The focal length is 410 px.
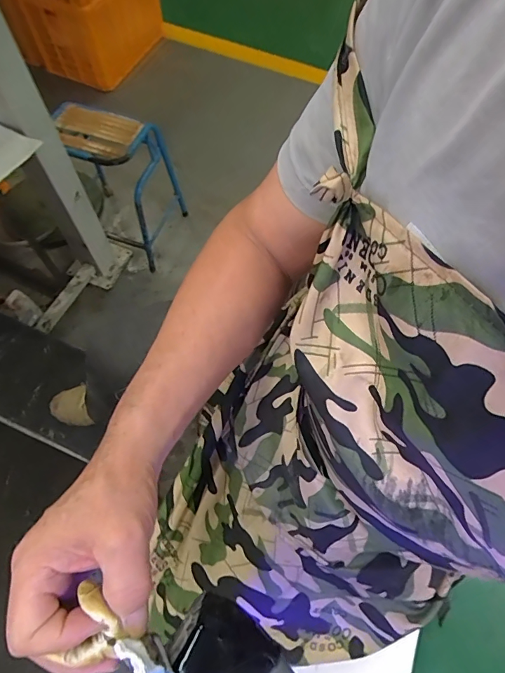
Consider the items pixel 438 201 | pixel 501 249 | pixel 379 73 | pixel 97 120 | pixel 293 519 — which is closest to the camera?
pixel 501 249

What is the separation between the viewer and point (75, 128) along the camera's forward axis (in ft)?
4.240

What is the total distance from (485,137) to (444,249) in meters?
0.050

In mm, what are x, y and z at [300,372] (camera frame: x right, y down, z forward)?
(35, 26, 297)

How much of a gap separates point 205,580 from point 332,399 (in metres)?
0.316

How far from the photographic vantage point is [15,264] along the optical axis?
5.250ft

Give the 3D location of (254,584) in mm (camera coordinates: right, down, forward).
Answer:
(3, 274, 451)

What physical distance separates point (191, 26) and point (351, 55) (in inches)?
103.70

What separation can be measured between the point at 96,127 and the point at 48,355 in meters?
0.718

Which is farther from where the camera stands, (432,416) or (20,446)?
(20,446)

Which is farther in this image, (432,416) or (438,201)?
(432,416)

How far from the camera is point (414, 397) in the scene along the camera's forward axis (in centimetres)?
23.4

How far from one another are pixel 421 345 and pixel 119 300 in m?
1.508

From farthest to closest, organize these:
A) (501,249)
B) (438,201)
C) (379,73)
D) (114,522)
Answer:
(114,522), (379,73), (438,201), (501,249)

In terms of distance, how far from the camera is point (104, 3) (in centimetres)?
169.7

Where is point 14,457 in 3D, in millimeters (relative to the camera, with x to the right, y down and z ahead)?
(-786, 399, 1349)

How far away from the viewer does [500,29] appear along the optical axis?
168 millimetres

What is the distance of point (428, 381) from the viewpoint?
218 mm

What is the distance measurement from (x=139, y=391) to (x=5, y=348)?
1025mm

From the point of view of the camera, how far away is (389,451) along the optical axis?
278 millimetres

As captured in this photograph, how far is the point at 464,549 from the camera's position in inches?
10.14

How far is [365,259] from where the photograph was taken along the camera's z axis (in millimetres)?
261

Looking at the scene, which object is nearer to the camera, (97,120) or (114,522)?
(114,522)
